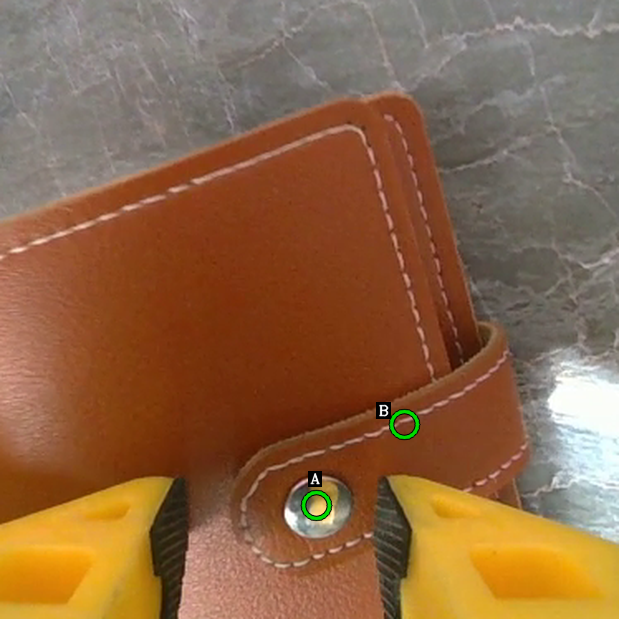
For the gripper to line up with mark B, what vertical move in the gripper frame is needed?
Up 11 mm.
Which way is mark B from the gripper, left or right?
Right.
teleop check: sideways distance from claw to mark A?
Right 5 mm.
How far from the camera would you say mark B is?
92 mm.
